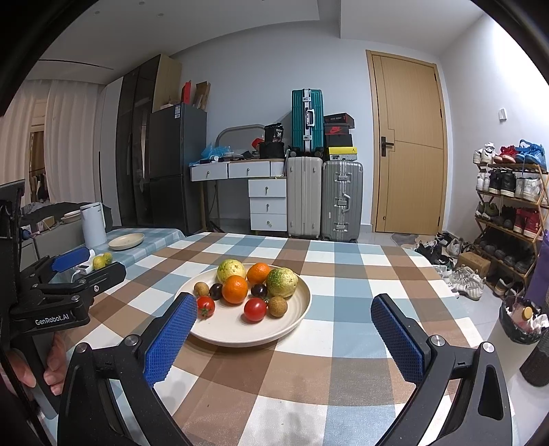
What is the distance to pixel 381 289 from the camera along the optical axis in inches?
13.07

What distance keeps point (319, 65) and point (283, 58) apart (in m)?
0.427

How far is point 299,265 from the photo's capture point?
43.5 cm

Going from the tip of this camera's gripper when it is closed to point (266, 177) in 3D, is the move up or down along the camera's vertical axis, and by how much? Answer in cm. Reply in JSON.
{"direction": "up", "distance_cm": 56.8}

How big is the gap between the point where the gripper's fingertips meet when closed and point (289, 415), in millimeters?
118

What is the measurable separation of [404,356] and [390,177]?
7.679ft

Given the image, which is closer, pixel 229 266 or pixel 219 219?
pixel 229 266

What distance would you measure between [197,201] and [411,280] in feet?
7.330

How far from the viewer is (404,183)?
1990mm

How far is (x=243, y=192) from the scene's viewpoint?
2320 mm

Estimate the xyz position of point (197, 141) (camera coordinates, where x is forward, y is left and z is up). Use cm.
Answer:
(204.7, 96.7, 107.6)

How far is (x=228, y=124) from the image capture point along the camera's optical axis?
2146 millimetres

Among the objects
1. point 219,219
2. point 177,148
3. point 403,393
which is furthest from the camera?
point 219,219

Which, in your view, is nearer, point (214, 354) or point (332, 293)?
point (214, 354)

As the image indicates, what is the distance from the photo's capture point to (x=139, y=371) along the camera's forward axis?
47mm

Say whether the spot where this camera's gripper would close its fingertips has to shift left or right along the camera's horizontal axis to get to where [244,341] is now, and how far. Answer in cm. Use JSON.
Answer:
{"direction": "left", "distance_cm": 4.2}

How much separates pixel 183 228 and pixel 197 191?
1.433 ft

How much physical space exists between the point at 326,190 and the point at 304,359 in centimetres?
164.3

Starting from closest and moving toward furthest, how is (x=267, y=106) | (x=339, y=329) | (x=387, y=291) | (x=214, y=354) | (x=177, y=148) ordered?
(x=214, y=354) → (x=339, y=329) → (x=387, y=291) → (x=177, y=148) → (x=267, y=106)

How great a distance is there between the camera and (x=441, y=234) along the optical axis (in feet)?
5.881

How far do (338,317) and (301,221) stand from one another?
1.601 meters

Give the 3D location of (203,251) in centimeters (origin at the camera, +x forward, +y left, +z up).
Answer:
(51.2, 20.5, -3.6)

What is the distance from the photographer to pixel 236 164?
1.799 metres

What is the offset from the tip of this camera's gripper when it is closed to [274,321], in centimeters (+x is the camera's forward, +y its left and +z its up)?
(13.2, 1.4, -7.4)

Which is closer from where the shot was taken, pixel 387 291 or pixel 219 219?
pixel 387 291

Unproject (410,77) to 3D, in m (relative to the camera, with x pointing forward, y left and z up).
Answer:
(1.564, -1.456, 1.849)

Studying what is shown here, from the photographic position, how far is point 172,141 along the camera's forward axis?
5.875 feet
